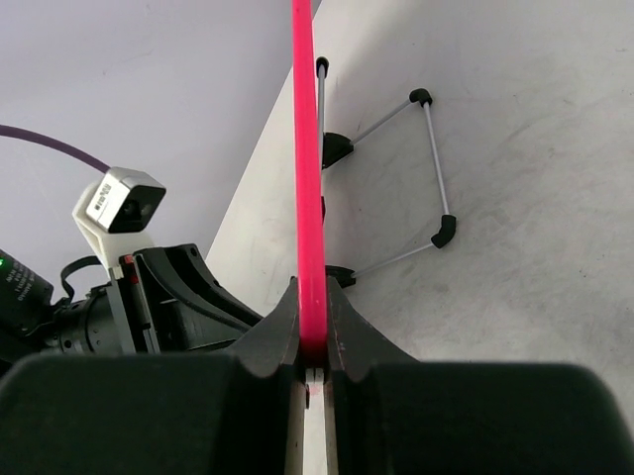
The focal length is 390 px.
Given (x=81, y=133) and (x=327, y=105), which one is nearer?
(x=327, y=105)

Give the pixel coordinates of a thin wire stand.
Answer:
(436, 168)

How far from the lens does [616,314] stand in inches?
7.67

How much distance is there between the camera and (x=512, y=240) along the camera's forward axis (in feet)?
0.816

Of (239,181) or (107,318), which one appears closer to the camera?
(107,318)

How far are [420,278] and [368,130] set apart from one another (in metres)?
0.184

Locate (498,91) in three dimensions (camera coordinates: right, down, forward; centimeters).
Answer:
(13.7, -11.5, 29.2)

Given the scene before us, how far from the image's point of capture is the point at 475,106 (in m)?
0.305

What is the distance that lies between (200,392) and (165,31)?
67.7 cm

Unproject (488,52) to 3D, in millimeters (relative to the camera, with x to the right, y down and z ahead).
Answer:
(138, -154, 310)

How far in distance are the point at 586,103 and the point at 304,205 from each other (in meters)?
0.231

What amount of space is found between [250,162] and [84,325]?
42.6 cm

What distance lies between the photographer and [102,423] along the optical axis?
3.1 cm

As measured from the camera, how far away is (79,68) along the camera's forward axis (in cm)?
54.7

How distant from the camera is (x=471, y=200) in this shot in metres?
0.283

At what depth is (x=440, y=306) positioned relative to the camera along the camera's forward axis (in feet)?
0.908

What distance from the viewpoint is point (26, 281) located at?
0.843 ft
